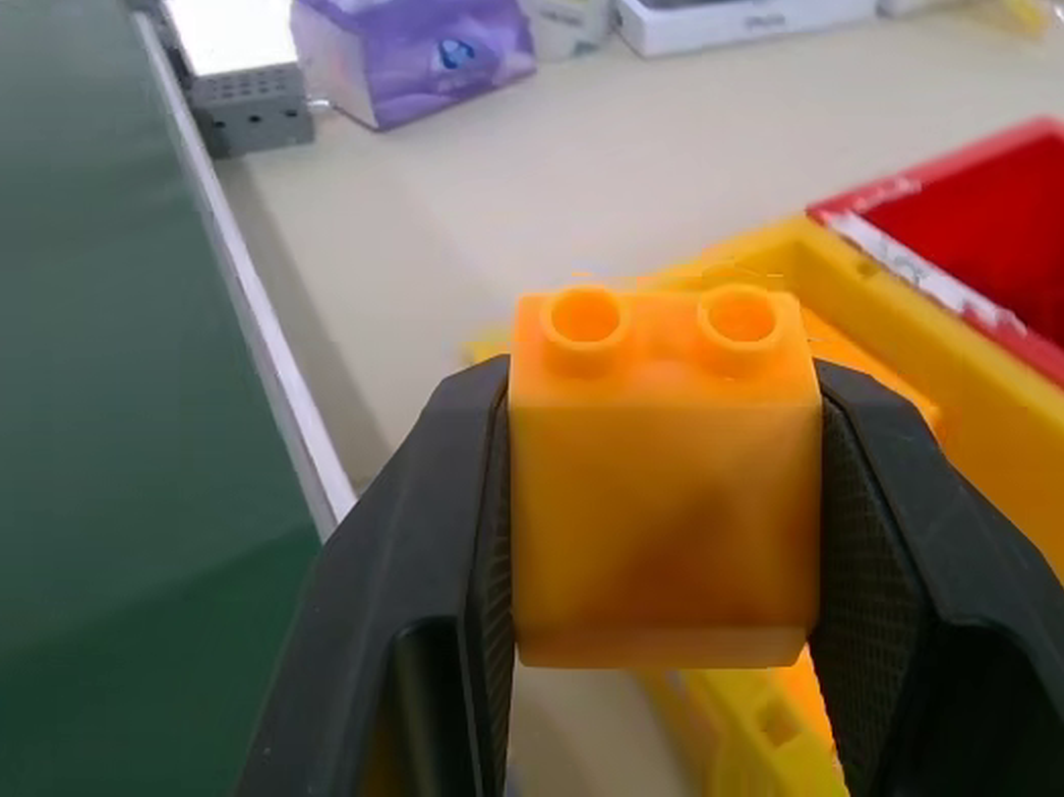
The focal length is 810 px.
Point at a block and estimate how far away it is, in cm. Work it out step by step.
Pixel: (664, 476)
Edges: (666, 287), (666, 667)
Apparent span = 667 − 287 = 380 px
Real span ≈ 4.1 cm
Depth = focal length × real span ÷ apparent span = 810 × 4.1 ÷ 380 = 8.7 cm
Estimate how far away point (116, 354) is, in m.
0.225
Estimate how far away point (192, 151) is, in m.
0.324
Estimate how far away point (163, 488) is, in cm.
18.6
